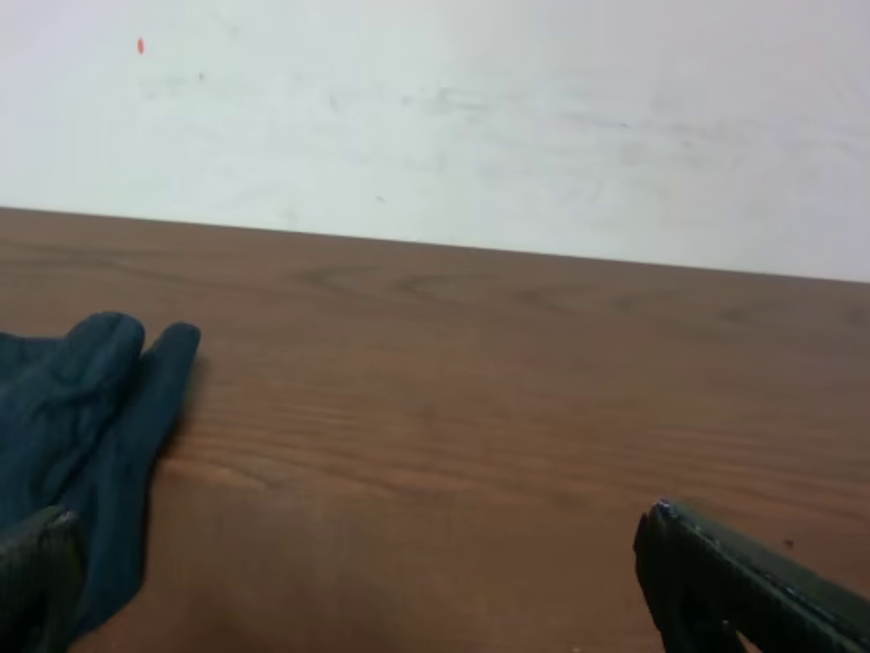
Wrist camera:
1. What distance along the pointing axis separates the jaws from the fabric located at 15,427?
0.139 meters
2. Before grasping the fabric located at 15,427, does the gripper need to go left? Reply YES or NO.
YES
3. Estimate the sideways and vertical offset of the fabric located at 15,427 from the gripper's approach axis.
0.152 meters to the left and 0.080 meters down
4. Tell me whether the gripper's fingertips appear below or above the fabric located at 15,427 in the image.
below
